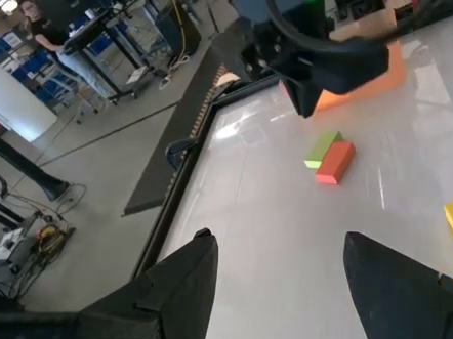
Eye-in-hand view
the red block @ (x=337, y=163) left-right relation to gripper = right
TCP to the red block @ (x=337, y=163) along tool axis (cm) = 31.4
